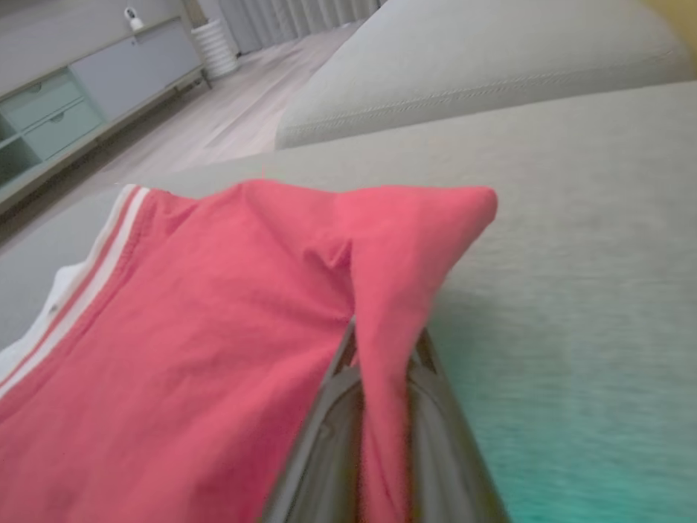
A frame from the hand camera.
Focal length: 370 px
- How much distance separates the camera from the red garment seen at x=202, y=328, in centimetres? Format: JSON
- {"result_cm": 14.0}
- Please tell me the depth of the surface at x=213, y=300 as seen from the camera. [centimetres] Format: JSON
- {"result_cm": 15.0}
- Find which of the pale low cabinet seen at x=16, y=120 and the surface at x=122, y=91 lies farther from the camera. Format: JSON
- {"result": "surface at x=122, y=91"}
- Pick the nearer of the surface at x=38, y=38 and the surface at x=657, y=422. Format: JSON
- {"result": "surface at x=657, y=422"}
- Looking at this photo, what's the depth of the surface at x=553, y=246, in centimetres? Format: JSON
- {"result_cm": 14.0}
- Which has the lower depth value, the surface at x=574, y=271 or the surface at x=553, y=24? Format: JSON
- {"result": "surface at x=574, y=271"}
